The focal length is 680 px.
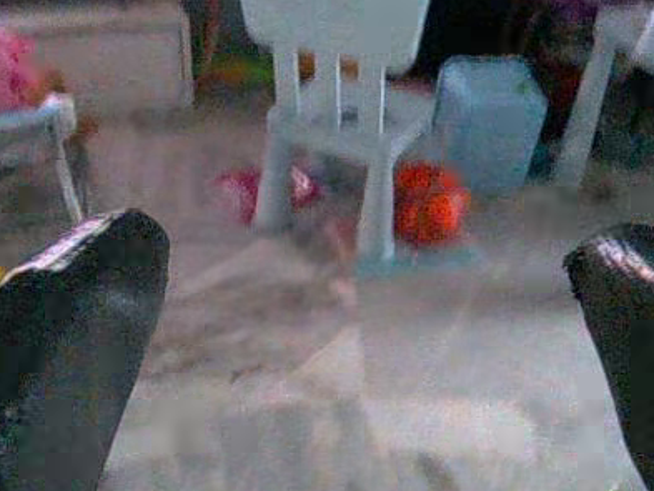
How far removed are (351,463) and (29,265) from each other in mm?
1038

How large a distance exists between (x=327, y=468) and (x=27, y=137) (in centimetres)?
75.4

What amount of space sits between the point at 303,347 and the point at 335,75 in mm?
515

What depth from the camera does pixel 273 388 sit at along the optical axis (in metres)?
1.172

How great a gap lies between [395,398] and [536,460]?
0.240 metres

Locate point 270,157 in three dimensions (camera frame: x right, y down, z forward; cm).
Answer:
(-12.4, -19.2, 146.6)

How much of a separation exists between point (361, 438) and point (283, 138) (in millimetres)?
638

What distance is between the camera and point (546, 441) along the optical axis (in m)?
1.118

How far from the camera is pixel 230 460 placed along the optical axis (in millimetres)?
1051

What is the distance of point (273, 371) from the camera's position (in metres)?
1.200

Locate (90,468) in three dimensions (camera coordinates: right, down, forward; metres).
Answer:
(-0.026, 0.025, 0.076)

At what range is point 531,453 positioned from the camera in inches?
43.10

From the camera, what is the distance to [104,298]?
0.253 ft

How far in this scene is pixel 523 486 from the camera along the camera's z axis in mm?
1047

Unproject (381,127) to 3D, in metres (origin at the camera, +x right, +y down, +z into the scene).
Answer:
(0.108, -0.235, 1.338)

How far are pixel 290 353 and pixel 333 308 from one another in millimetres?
148

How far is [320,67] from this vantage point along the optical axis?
1287mm

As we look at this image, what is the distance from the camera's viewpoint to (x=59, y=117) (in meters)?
1.234
